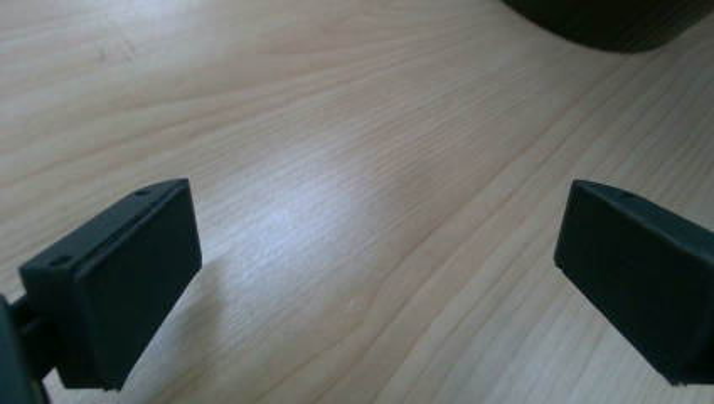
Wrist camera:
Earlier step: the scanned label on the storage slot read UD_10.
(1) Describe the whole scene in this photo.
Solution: A light wooden surface with visible grain fills most of the view, with a soft patch of reflected light near the middle. Two dark gripper fingers reach in from the left and right sides. Part of a dark object with a rounded base is visible at the top right.
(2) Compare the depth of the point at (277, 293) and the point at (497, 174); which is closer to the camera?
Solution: point at (277, 293)
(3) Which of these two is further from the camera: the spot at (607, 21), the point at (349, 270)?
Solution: spot at (607, 21)
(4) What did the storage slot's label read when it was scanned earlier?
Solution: UD_10
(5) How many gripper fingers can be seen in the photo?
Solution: Two fingers
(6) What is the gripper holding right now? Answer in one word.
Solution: Nothing
